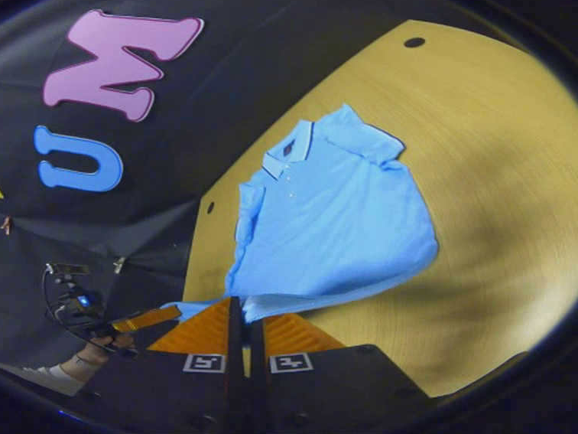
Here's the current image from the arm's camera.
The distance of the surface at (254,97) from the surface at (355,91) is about 10 inches.
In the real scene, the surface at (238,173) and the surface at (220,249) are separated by 10 inches, point to point.
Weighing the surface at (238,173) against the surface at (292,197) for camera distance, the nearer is the surface at (292,197).
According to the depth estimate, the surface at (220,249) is 25 inches from the camera.
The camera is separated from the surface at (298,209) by 17 inches.
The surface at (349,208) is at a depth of 14 inches.
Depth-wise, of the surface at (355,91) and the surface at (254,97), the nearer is the surface at (355,91).
